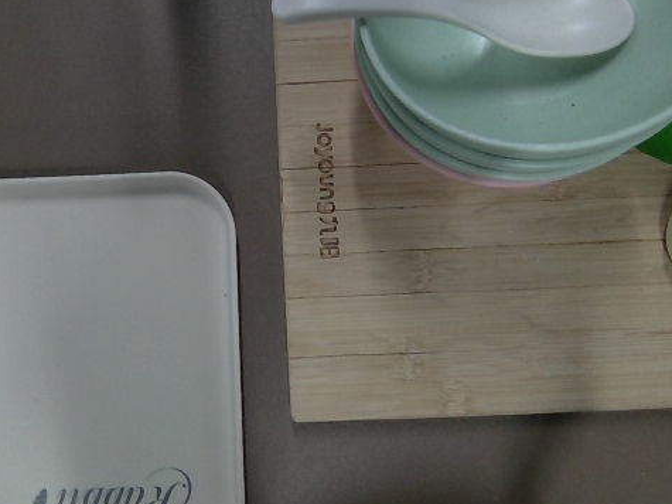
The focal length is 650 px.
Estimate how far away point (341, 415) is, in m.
0.336
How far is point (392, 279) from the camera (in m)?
0.337
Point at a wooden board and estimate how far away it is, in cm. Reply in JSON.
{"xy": [494, 298], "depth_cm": 33.5}
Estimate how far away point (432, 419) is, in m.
0.349
